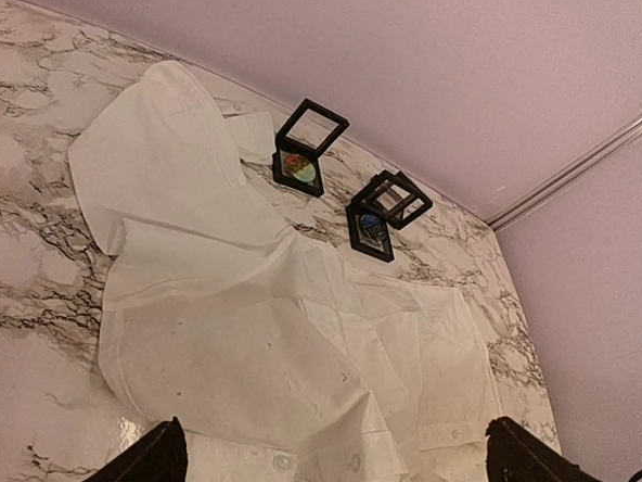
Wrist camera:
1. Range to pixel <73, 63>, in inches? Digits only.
12.7
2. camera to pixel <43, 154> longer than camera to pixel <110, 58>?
no
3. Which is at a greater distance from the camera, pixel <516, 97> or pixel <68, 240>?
pixel <516, 97>
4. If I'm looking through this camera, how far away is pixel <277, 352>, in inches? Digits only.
9.3
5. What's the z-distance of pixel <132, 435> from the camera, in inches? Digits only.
7.9
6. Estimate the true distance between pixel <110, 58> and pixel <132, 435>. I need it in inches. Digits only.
16.2
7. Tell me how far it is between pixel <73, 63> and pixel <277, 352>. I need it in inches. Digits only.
15.3
